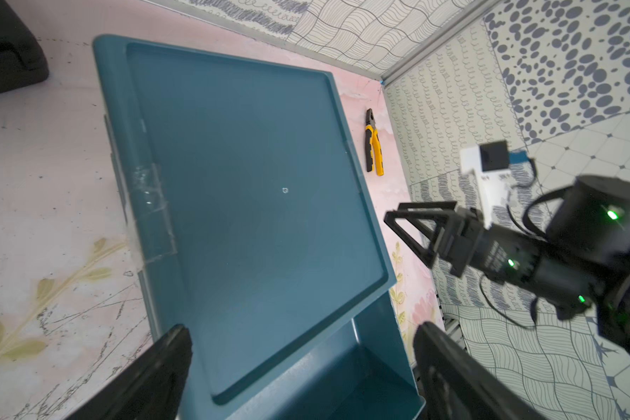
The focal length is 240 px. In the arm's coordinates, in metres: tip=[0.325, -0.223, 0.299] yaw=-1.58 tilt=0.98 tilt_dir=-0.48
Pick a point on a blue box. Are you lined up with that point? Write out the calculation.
Blue box: at (248, 179)
Spot straight below the gripper: (248, 324)
Error right in the image ≈ -0.009 m
Error up in the image ≈ 0.084 m
Image right, in the arm's axes = (cos(yaw), sin(yaw)) = (cos(-1.58), sin(-1.58)) = (-0.009, -1.000)
Image up, in the arm's axes = (-sin(yaw), cos(yaw)) = (1.000, -0.009)
Move = error right * image right + error up * image up = -0.009 * (-0.009, -1.000) + 0.084 * (1.000, -0.009) = (0.084, 0.008) m
New position = tip + move = (0.325, -0.223) + (0.084, 0.008) = (0.409, -0.215) m
Distance to move = sqrt(0.084^2 + 0.008^2) = 0.084 m
Lined up (within 0.02 m)? 0.084 >= 0.02, so no
